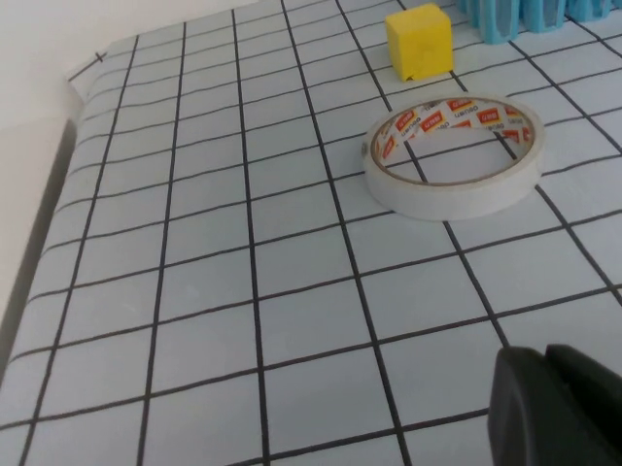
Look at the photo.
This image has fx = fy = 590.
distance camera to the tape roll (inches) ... 13.5
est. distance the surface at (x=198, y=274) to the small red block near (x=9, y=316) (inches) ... Not in this picture
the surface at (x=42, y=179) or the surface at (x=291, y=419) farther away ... surface at (x=42, y=179)
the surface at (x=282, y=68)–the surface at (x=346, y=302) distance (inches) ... 10.9
